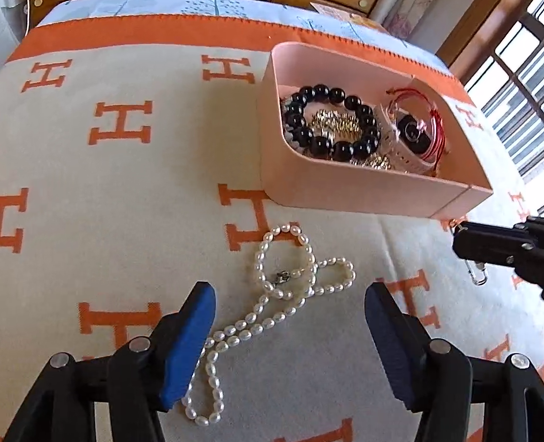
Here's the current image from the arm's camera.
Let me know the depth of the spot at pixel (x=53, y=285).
12.2 centimetres.

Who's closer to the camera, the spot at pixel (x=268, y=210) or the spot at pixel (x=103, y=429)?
The spot at pixel (x=103, y=429).

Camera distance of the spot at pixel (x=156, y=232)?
15.3 centimetres.

